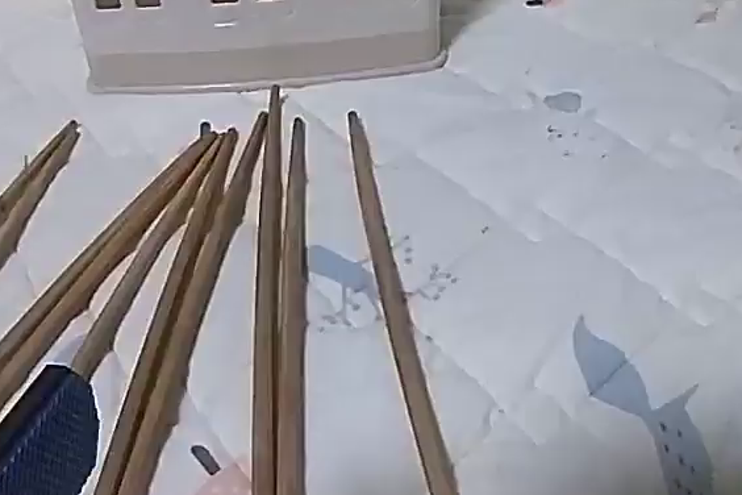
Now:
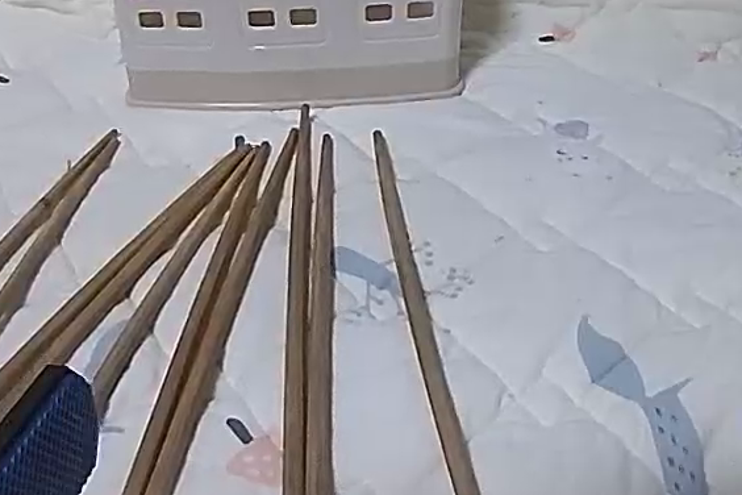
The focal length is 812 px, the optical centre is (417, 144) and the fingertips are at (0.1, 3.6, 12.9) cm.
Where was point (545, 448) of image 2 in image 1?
[539, 471]
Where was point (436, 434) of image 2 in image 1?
[419, 459]
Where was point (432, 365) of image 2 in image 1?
[413, 378]
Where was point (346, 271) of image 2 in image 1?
[320, 273]
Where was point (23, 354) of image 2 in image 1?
out of view
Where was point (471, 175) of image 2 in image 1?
[455, 158]
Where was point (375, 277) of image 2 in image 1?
[351, 278]
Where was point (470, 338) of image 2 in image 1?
[455, 346]
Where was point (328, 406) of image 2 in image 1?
[300, 428]
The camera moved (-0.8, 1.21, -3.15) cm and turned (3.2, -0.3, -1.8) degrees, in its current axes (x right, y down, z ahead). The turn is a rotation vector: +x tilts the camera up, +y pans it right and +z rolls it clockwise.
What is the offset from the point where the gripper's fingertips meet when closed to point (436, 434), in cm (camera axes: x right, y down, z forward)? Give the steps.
Match in image 1: (419, 459)
Lens distortion: significant, but it mostly cancels in the depth
Without the rotation = (419, 459) rotated by (-3.2, 0.3, 1.8) degrees = (412, 512)
Shift in y = 512 - 434 = 78 px
Pixels from centre = 512 - 144 = 368 px
Depth = (focal length * move down - pixels from centre * move ahead) / shift = (812 * 1.21 - 368 * (-3.15)) / 78 = (982.52 - (-1159.2)) / 78 = 2141.72 / 78 = 27.5 cm
Right of the camera ≈ 0.7 cm
Down from the camera ≈ 10.2 cm
Offset = (right, down, depth) - fingertips = (0.7, 10.2, 27.5) - (0.1, 3.6, 12.9) = (0.6, 6.6, 14.6) cm
Between the fingers? no
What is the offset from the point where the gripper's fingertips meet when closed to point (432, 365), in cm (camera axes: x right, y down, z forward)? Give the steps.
Match in image 1: (413, 378)
Lens distortion: small
Without the rotation = (413, 378) rotated by (-3.2, 0.3, 1.8) degrees = (409, 428)
Shift in y = 428 - 365 = 63 px
Pixels from centre = 428 - 144 = 284 px
Depth = (focal length * move down - pixels from centre * move ahead) / shift = (812 * 1.21 - 284 * (-3.15)) / 63 = (982.52 - (-894.6)) / 63 = 1877.12 / 63 = 29.8 cm
Right of the camera ≈ 0.6 cm
Down from the camera ≈ 8.3 cm
Offset = (right, down, depth) - fingertips = (0.6, 8.3, 29.8) - (0.1, 3.6, 12.9) = (0.5, 4.7, 16.9) cm
Between the fingers? no
